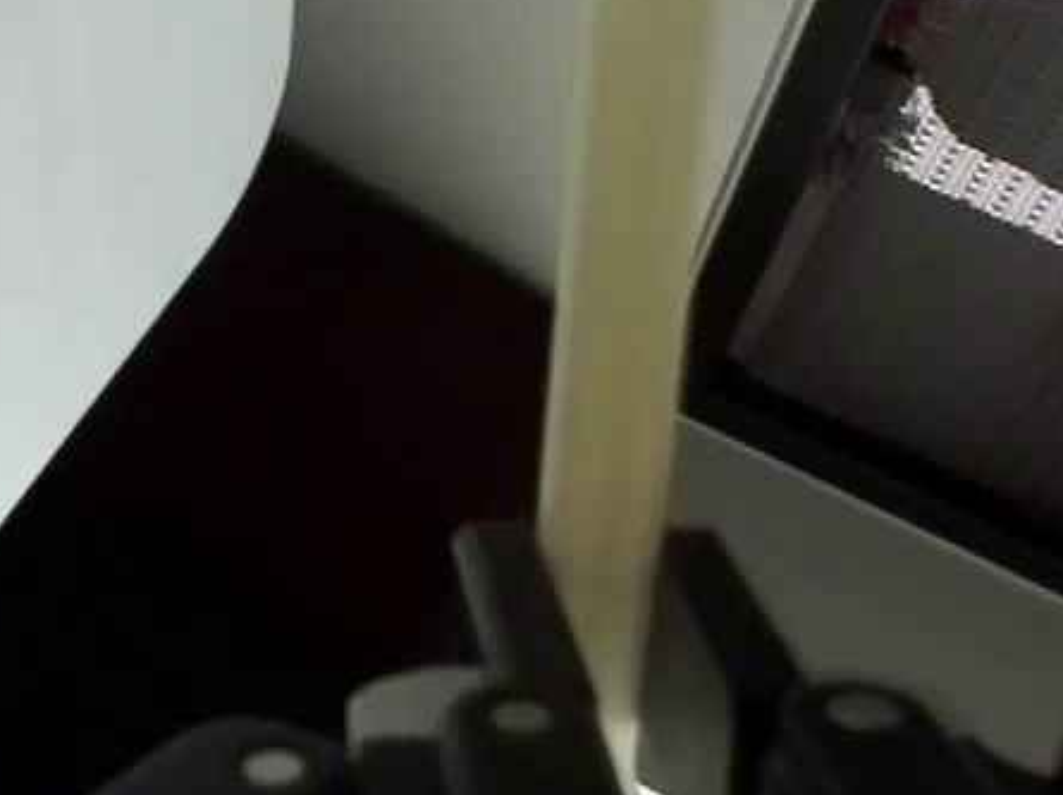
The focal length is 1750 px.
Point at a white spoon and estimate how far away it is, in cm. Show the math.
Position in the image: (634, 208)
Opposite edges: (555, 314), (688, 327)
Size in pixels = √((688 − 555)² + (327 − 314)²) = 134 px
True size ≈ 1.1 cm
Depth = focal length × true size / size in pixels = 1750 × 1.1 / 134 = 14.4 cm
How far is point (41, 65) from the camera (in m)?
0.332
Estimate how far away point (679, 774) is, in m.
0.149
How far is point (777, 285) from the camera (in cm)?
105.6
